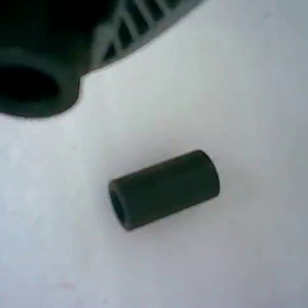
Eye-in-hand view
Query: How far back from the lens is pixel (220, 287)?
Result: 242 mm
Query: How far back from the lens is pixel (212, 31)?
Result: 229 mm
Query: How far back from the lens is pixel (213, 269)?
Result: 241 mm
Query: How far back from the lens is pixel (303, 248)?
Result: 236 mm
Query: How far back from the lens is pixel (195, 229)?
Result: 240 mm
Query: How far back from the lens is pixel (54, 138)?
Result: 240 mm
